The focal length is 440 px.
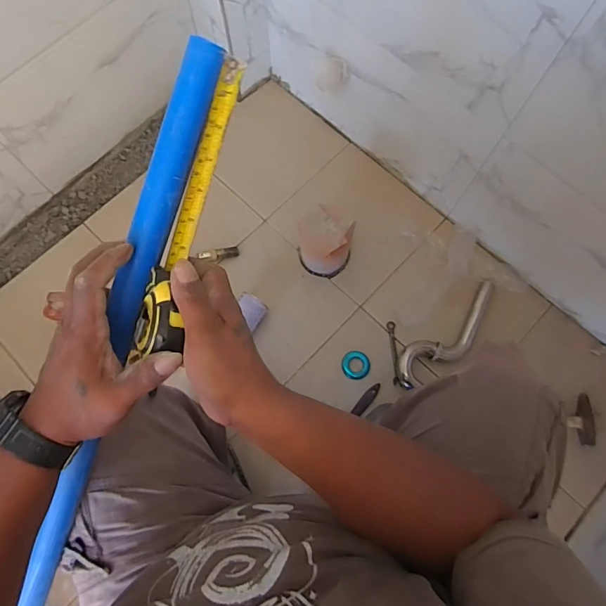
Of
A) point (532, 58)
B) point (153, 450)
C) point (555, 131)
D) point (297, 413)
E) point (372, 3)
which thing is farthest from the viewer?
point (372, 3)

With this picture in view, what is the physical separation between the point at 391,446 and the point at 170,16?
3.457ft

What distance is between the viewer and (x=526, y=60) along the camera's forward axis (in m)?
0.618

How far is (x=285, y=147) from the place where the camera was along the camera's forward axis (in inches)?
46.52

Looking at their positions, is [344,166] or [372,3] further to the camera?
[344,166]

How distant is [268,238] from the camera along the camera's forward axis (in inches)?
40.12

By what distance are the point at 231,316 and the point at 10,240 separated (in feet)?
3.102

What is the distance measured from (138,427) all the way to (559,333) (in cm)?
89.7

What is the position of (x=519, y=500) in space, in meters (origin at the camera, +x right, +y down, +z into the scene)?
(0.233, 0.213, 0.470)

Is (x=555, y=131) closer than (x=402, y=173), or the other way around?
(x=555, y=131)

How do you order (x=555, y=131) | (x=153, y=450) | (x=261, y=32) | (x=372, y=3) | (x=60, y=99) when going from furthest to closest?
(x=261, y=32) → (x=60, y=99) → (x=372, y=3) → (x=555, y=131) → (x=153, y=450)

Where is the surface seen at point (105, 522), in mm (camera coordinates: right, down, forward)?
(-206, 228, 454)

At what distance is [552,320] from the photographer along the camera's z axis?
97.1 cm

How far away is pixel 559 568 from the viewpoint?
29.0 centimetres

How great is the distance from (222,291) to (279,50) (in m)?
0.934

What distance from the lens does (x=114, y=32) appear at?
86.3 cm

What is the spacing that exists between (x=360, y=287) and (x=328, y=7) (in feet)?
1.839

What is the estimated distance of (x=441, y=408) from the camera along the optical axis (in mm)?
549

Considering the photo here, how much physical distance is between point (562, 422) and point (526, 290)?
51.8cm

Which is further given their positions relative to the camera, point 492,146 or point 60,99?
point 60,99

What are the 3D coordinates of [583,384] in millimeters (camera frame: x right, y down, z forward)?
(608, 177, 945)

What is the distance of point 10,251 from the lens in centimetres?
103.6

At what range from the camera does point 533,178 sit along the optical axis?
30.68 inches
